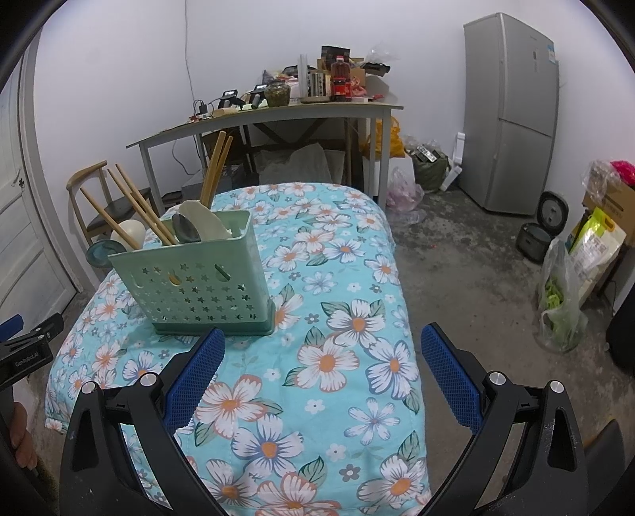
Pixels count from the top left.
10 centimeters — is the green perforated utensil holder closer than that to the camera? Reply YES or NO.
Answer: NO
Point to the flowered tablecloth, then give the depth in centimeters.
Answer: (337, 349), 25.9 centimeters
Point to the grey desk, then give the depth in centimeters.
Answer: (278, 115), 75.1 centimeters
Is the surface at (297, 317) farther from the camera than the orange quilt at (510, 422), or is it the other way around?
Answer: orange quilt not visible
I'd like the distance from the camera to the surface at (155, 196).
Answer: 100.7 centimeters
